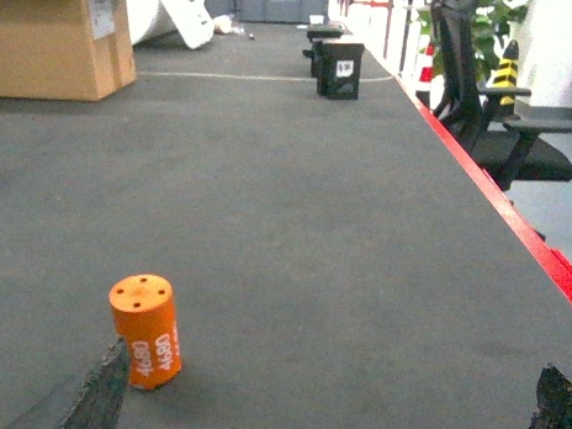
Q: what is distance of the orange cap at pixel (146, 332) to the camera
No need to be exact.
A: approximately 35 cm
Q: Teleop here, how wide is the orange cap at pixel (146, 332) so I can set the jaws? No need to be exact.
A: approximately 4 cm
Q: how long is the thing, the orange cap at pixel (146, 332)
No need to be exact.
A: approximately 9 cm
